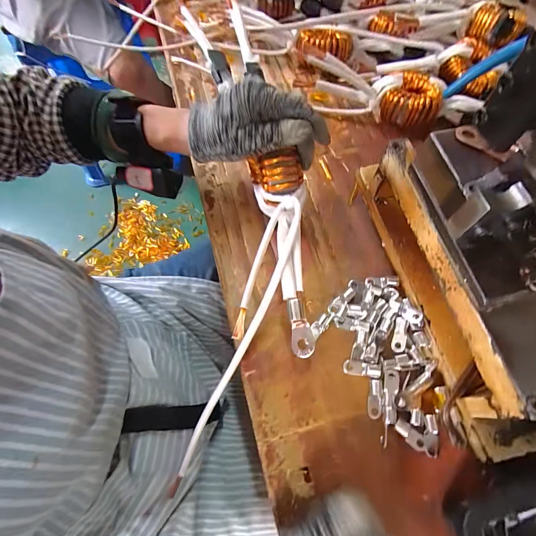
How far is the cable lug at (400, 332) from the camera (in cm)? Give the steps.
Edges: (403, 318), (396, 353)
True span ≈ 3.4 cm
Apparent span = √((403 − 396)² + (353 − 318)²) = 36 px
Focal length ≈ 300 px
Distance = focal length × true span / apparent span = 300 × 3.4 / 36 = 28.3 cm
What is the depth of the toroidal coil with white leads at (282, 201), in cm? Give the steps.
Edges: (254, 157), (174, 494)
True span ≈ 31.9 cm
Apparent span = √((254 − 174)² + (494 − 157)²) = 346 px
Distance = focal length × true span / apparent span = 300 × 31.9 / 346 = 27.7 cm
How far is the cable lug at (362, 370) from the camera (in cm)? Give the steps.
Edges: (343, 366), (381, 372)
True span ≈ 3.6 cm
Apparent span = √((381 − 343)² + (372 − 366)²) = 38 px
Distance = focal length × true span / apparent span = 300 × 3.6 / 38 = 28.4 cm
